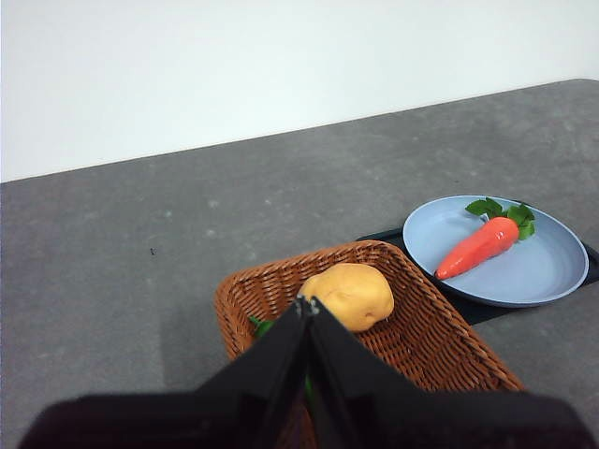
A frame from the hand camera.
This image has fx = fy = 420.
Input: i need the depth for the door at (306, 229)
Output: no door in this image
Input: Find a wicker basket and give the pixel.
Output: (439, 341)
